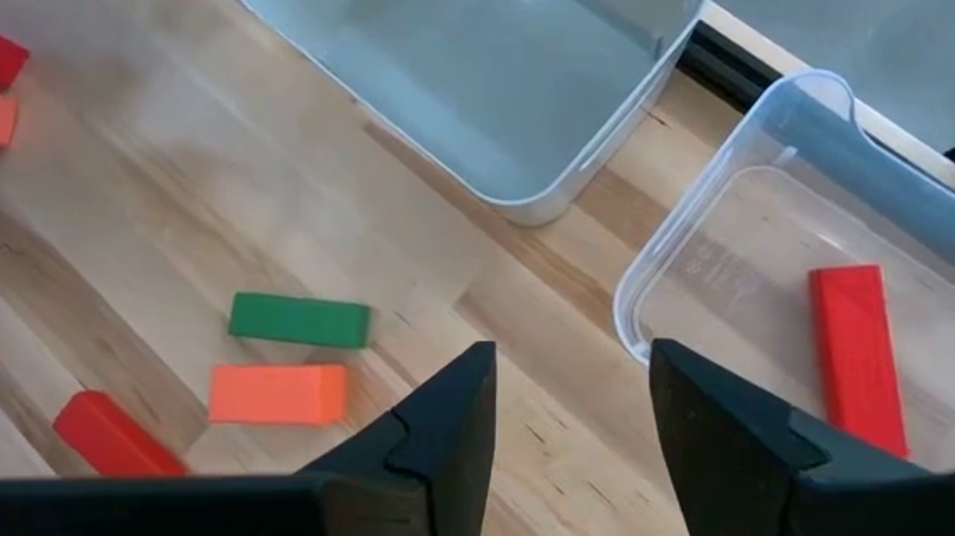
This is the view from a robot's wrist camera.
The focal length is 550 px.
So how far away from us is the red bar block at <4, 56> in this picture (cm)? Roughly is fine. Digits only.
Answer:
35
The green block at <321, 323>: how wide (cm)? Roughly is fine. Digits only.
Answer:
2
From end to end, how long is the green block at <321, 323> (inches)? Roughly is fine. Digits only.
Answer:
3
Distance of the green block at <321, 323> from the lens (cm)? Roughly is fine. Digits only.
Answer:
30
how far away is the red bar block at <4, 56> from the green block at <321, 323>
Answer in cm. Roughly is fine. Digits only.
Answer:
29
